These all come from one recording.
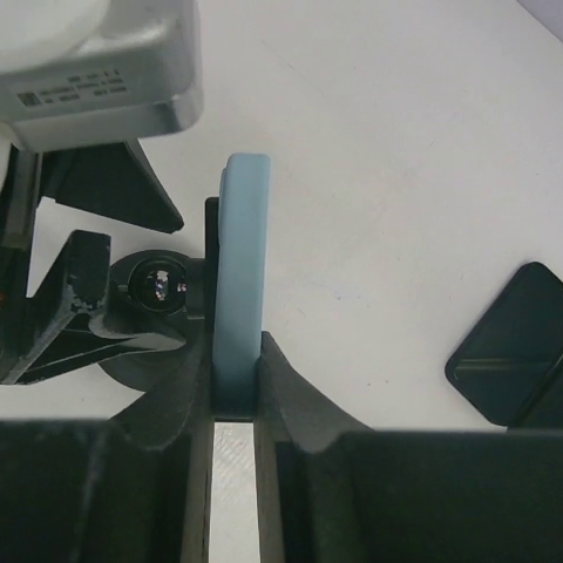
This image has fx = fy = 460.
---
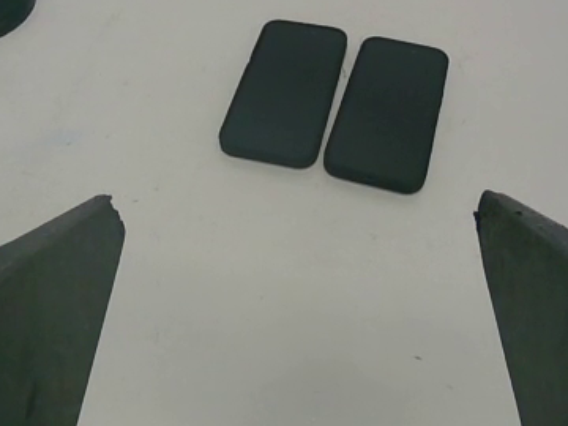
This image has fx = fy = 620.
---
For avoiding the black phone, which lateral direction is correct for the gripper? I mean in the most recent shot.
left
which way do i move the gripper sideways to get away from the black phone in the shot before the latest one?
left
